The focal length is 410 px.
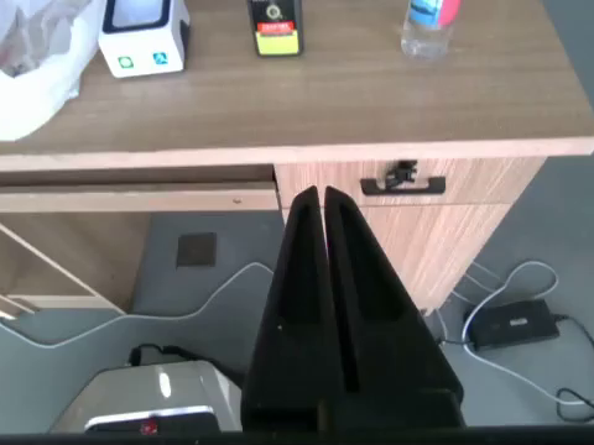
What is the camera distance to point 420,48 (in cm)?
49.5

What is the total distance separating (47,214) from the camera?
2.669 feet

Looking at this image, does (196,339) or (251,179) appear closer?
(251,179)

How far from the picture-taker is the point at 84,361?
107.8 centimetres

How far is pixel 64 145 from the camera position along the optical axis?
477 mm

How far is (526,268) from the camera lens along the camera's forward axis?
1.229 meters

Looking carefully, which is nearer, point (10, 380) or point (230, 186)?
point (230, 186)

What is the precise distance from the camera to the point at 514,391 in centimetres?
105.0

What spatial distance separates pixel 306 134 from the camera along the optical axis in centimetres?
45.7

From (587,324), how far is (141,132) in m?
1.254

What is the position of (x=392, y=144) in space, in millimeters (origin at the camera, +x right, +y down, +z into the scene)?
(104, -87, 443)

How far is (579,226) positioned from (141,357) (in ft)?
4.516

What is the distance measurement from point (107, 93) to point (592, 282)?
1351mm

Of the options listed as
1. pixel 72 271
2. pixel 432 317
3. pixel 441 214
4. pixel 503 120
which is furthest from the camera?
pixel 432 317

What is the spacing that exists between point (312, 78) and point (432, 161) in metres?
0.179

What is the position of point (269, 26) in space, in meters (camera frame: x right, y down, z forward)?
(-0.034, -0.239, 0.484)

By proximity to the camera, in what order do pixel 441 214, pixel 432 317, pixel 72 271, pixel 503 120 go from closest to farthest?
pixel 503 120
pixel 441 214
pixel 72 271
pixel 432 317

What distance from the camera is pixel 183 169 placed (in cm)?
53.6

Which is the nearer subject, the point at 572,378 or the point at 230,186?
the point at 230,186

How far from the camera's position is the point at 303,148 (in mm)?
449

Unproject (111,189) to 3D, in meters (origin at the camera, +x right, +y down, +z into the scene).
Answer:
(-0.267, -0.048, 0.569)

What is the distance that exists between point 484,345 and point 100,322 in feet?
3.521

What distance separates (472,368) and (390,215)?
71.8 cm
